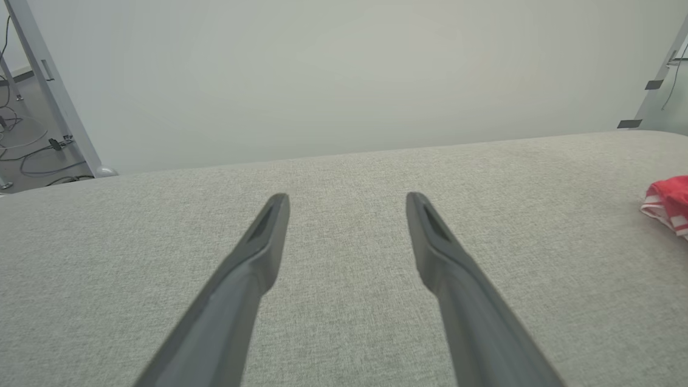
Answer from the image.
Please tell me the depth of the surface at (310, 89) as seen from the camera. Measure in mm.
about 540mm
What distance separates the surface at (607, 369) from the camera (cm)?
about 16.4cm
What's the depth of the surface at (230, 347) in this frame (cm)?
about 6.3cm
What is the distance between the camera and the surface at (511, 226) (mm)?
about 257mm
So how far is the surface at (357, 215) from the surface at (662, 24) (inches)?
about 30.0in
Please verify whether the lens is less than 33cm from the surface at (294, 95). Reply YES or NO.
NO
